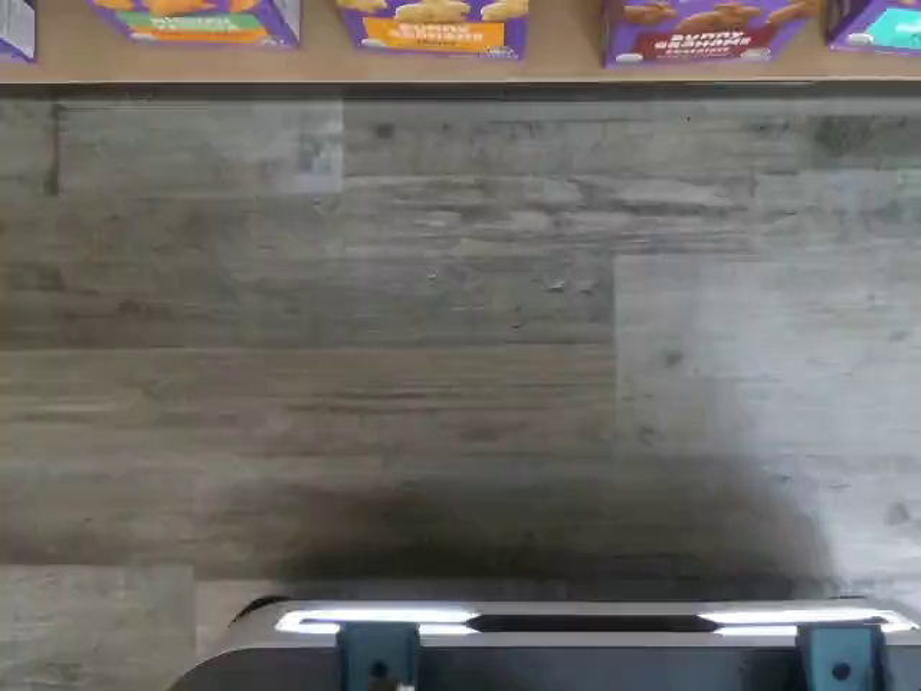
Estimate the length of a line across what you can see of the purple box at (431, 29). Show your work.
True size ≈ 13.8 cm
Opposite edges: (347, 29), (527, 29)
Size in the image = 527 - 347 = 180 px
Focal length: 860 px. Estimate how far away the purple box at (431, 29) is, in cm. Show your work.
Depth = focal length × true size / size in the image = 860 × 13.8 / 180 = 65.9 cm
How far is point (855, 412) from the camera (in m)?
0.789
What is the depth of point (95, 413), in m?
0.806
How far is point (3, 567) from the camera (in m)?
0.809
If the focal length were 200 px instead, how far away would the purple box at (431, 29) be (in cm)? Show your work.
Depth = focal length × true size / size in the image = 200 × 13.8 / 180 = 15.3 cm
